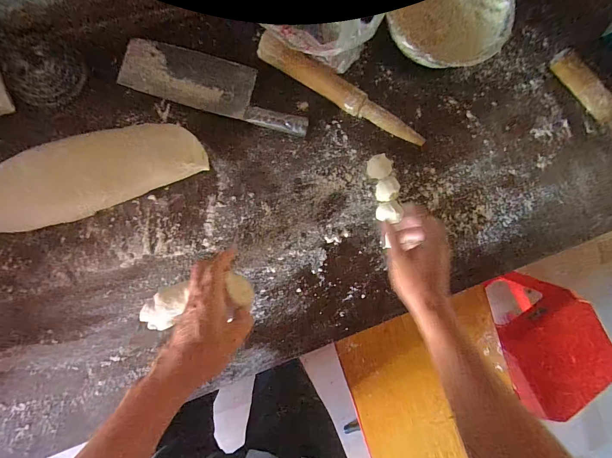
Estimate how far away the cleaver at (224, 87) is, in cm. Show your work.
Edge pixels: (121, 64), (308, 121)
Real span ≈ 30.4 cm
Span in the image = √((308 − 121)² + (121 − 64)²) = 195 px
Focal length ≈ 320 px
Distance = focal length × real span ÷ span in the image = 320 × 30.4 ÷ 195 = 49.9 cm
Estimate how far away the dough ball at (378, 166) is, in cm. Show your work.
Edge pixels: (366, 166), (393, 166)
Real span ≈ 4.6 cm
Span in the image = 393 − 366 = 27 px
Distance = focal length × real span ÷ span in the image = 320 × 4.6 ÷ 27 = 54.5 cm
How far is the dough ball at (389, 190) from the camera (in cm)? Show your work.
Edge pixels: (388, 176), (388, 201)
Real span ≈ 4.3 cm
Span in the image = 201 − 176 = 25 px
Distance = focal length × real span ÷ span in the image = 320 × 4.3 ÷ 25 = 55.0 cm
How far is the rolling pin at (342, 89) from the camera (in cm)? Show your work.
Edge pixels: (259, 40), (424, 144)
Real span ≈ 32.1 cm
Span in the image = √((424 − 259)² + (144 − 40)²) = 195 px
Distance = focal length × real span ÷ span in the image = 320 × 32.1 ÷ 195 = 52.7 cm
